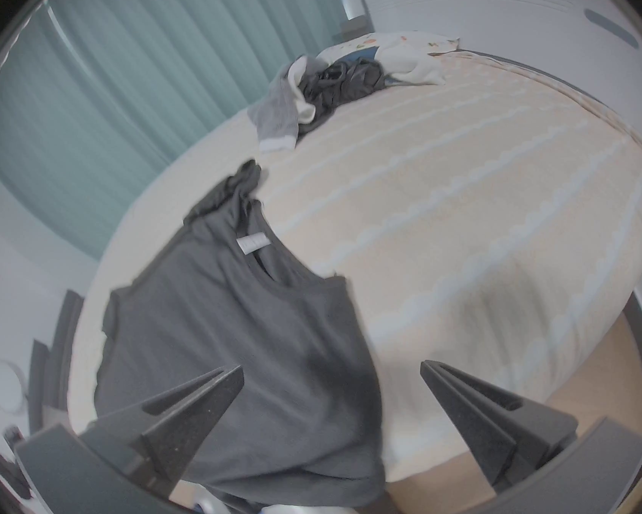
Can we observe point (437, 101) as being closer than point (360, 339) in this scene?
No

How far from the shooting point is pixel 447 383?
0.200 feet

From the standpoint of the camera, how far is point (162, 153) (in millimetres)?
1207

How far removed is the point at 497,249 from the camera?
0.124 metres

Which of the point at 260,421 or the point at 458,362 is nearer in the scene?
the point at 458,362

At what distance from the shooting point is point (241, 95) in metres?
1.129

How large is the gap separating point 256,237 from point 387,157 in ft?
0.619

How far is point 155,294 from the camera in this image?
10.73 inches

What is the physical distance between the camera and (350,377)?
11.4 cm

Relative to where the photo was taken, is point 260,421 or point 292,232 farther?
point 292,232

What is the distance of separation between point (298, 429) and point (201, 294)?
0.185 meters

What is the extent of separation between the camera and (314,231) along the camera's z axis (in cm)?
20.7

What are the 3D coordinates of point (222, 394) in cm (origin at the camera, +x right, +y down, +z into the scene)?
(-4.4, 5.9, 6.9)

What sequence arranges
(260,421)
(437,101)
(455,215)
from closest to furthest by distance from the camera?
1. (260,421)
2. (455,215)
3. (437,101)

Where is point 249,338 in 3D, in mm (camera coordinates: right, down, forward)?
(-64, 72, 161)

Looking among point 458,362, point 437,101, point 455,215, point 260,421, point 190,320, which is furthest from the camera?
point 437,101

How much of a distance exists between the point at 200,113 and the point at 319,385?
1.756 meters

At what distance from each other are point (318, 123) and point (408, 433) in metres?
0.463

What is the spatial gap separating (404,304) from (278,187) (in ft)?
0.773

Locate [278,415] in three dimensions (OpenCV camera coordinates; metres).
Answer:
(-0.033, 0.118, 0.120)

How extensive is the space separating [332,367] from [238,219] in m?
0.216

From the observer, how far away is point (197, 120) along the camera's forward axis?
115.7 cm

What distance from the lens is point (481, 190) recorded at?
0.510 ft
